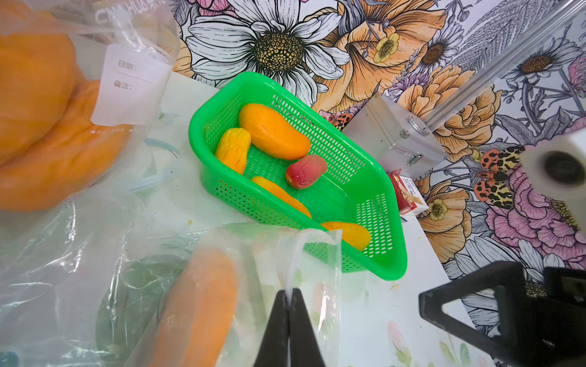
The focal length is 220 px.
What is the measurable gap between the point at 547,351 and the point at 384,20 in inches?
20.68

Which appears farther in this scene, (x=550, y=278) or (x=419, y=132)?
(x=419, y=132)

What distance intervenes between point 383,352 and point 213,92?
55.2 cm

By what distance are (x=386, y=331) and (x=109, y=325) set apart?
15.59 inches

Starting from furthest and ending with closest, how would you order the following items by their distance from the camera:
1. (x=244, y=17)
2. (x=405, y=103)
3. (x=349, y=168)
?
(x=405, y=103), (x=349, y=168), (x=244, y=17)

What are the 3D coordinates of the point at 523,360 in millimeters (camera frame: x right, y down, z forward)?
(156, 112, 151)

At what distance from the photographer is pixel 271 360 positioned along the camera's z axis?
0.06 metres

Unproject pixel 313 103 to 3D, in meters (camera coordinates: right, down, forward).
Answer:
(0.054, -0.203, 0.584)

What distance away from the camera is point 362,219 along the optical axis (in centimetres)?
46.7

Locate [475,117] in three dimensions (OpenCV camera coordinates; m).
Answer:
(0.546, -0.186, 0.654)

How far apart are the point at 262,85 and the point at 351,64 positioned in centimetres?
24.3

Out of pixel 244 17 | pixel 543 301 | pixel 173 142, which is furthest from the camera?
pixel 244 17

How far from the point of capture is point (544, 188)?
142mm

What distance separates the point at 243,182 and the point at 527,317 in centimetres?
26.1

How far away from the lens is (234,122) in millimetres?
414

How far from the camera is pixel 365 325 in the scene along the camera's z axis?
1.203ft

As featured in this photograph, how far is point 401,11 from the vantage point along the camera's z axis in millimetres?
449

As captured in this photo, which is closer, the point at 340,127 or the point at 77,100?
the point at 77,100

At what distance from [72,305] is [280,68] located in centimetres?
47.8

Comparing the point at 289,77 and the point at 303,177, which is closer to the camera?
the point at 303,177

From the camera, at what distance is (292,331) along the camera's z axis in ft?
0.24

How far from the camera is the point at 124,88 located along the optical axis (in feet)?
0.64

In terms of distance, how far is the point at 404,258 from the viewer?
0.35m
